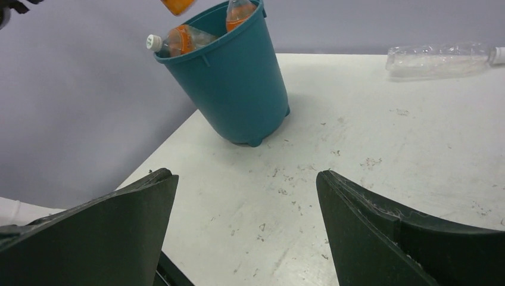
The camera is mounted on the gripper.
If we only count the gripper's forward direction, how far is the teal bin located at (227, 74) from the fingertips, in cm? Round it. 32
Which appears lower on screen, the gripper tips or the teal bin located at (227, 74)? the gripper tips
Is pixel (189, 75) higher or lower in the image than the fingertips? higher
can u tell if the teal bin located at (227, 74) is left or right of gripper left
